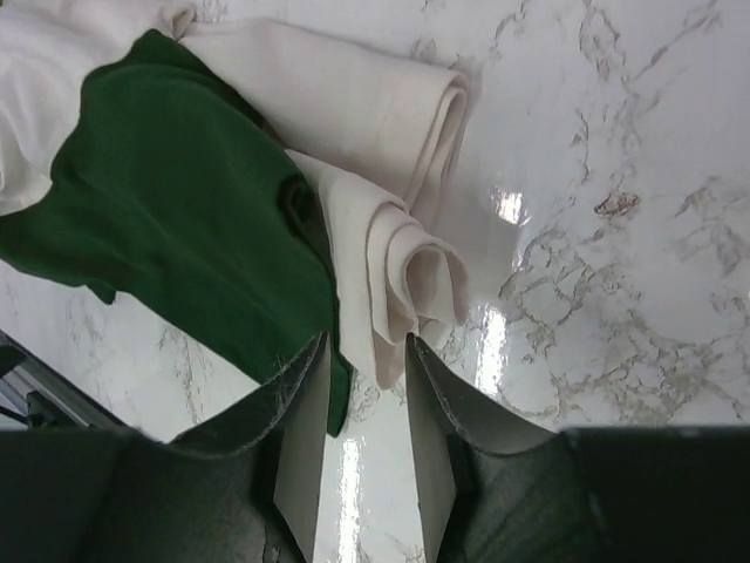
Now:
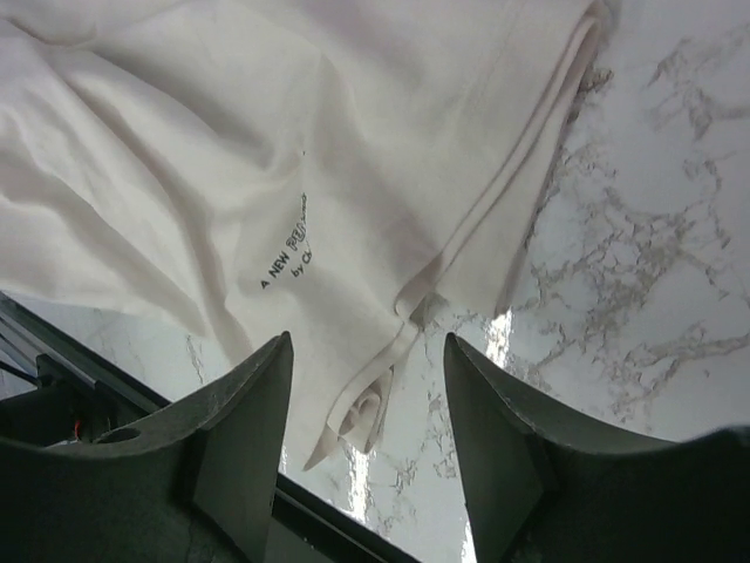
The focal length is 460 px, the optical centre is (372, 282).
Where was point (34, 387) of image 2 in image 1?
[25, 426]
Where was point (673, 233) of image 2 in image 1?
[699, 363]
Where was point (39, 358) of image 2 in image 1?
[30, 395]
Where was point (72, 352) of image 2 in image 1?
[64, 393]
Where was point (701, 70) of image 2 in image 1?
[730, 210]
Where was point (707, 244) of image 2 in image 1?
[734, 378]
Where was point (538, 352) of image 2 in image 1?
hidden
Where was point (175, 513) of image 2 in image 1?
on the gripper
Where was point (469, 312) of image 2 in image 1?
hidden
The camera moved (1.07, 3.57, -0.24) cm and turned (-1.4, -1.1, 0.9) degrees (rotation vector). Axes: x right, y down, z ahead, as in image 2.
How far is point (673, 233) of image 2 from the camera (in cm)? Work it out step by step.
Match in image 1: (699, 363)
Lens distortion: small
With the camera's turn undone = (699, 363) rotated by (1.4, 1.1, -0.9) degrees = (712, 347)
Shift in y = 347 − 233 = 114 px
Pixels from centre = 347 − 282 = 65 px
Depth = (focal length × move down − pixels from centre × move ahead) ÷ shift = (460 × 3.57 − 65 × (-0.24)) ÷ 114 = (1642.2 − (-15.6)) ÷ 114 = 1657.8 ÷ 114 = 14.5 cm
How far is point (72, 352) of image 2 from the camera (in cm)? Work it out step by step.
Match in image 1: (64, 393)
Lens distortion: small
With the camera's turn undone = (64, 393) rotated by (1.4, 1.1, -0.9) degrees = (80, 385)
Shift in y = 385 − 352 = 33 px
Pixels from centre = 385 − 282 = 103 px
Depth = (focal length × move down − pixels from centre × move ahead) ÷ shift = (460 × 3.57 − 103 × (-0.24)) ÷ 33 = (1642.2 − (-24.72)) ÷ 33 = 1666.92 ÷ 33 = 50.5 cm
